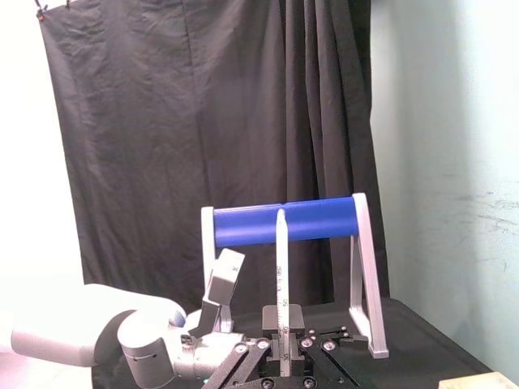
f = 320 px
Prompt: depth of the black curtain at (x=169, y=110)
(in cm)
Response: Approximately 131.3cm

